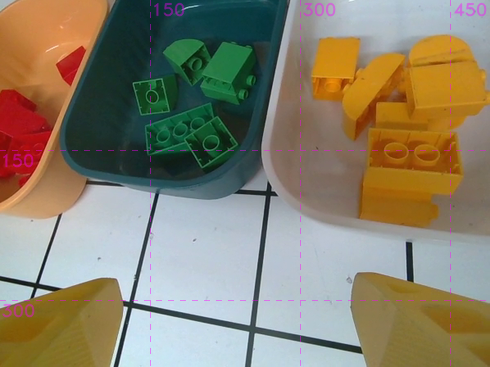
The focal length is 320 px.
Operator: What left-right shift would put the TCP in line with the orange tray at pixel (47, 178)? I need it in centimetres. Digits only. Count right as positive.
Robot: -14.8
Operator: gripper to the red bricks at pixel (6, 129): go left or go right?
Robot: left
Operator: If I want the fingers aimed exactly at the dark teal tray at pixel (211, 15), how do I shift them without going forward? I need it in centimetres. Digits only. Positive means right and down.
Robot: -2.0, -7.1
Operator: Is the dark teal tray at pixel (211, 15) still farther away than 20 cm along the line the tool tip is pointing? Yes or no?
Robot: Yes
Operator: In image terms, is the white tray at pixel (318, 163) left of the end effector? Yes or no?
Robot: No
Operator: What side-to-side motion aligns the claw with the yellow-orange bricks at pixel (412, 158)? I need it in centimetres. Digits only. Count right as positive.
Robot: +10.5
